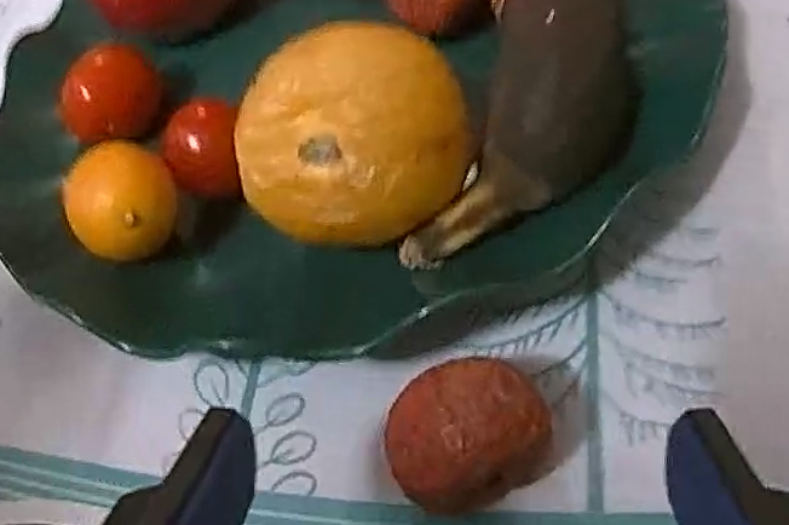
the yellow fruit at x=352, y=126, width Around 5.2 centimeters, I'd say.
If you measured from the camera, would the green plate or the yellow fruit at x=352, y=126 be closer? The yellow fruit is nearer the lens.
